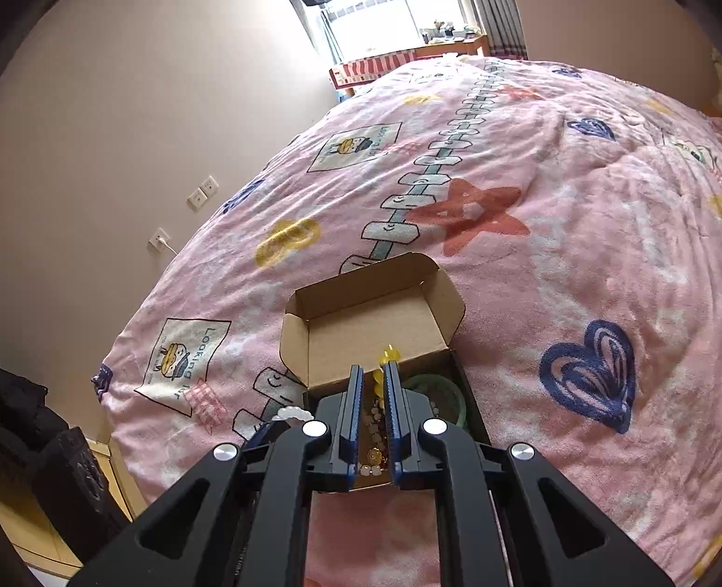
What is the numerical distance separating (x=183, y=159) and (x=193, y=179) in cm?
12.7

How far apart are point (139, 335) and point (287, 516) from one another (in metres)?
0.617

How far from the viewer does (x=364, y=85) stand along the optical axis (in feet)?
5.881

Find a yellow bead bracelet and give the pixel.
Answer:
(382, 372)

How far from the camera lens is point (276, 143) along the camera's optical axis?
155.5 cm

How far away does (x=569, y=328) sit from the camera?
234 millimetres

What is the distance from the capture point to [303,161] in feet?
2.048

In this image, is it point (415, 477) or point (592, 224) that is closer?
point (415, 477)

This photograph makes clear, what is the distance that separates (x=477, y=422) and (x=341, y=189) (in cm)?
43.4

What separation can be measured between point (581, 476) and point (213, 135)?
1.791 metres

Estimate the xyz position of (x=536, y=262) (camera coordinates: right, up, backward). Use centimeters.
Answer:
(20.2, 3.7, -28.6)

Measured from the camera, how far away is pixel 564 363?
222 mm

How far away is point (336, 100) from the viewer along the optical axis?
1817 mm

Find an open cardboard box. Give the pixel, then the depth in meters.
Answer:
[366, 318], 0.314 meters

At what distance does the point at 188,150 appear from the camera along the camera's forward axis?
45.88 inches

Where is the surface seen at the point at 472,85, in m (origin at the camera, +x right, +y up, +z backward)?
(0.328, 0.625, -0.644)

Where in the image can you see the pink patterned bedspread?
[553, 225]

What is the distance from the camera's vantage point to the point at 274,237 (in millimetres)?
474

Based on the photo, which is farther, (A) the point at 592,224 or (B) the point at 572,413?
(A) the point at 592,224

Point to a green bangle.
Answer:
[436,393]

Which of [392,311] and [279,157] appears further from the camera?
[279,157]
